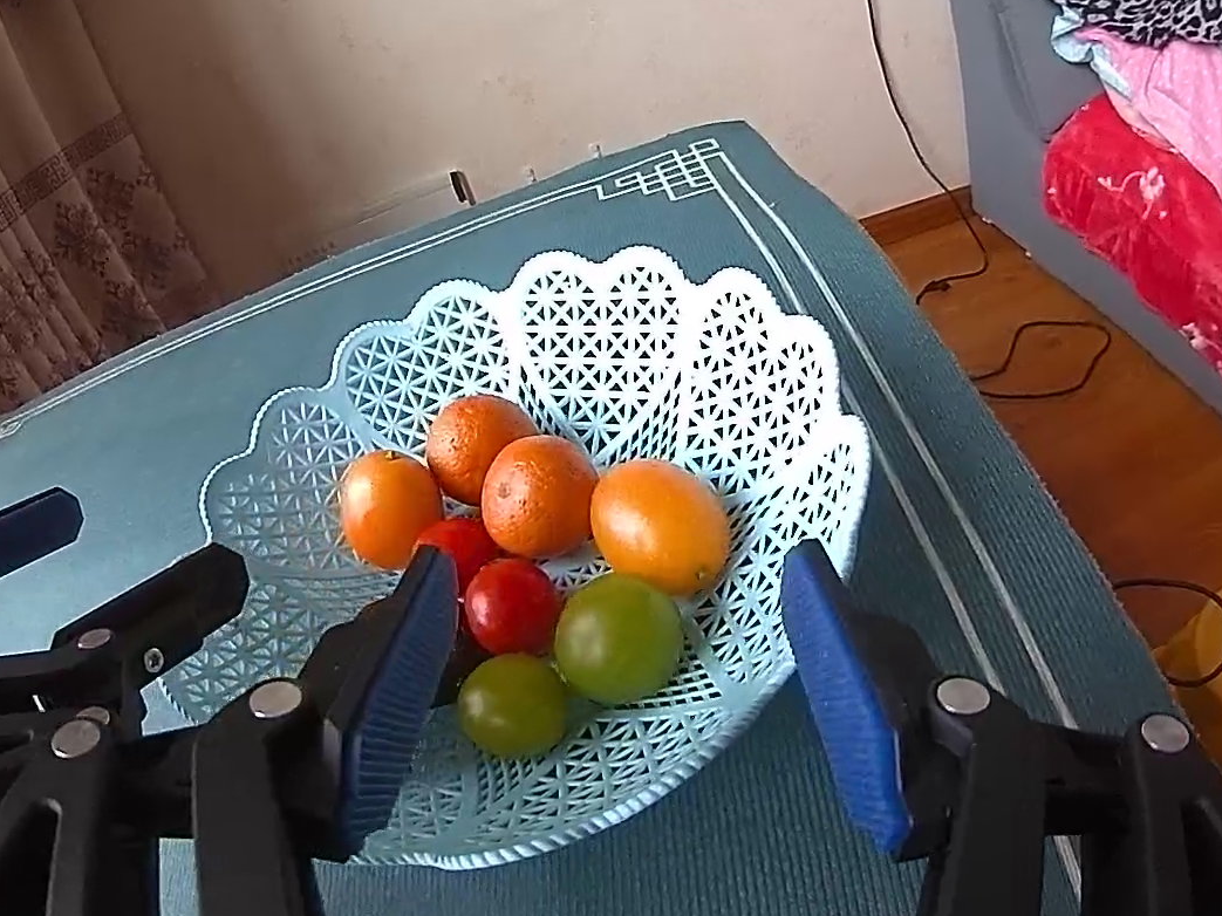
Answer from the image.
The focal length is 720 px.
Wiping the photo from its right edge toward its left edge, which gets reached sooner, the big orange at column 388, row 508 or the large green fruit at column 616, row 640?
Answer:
the large green fruit
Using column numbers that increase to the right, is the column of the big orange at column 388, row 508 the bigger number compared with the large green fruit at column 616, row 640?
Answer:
no
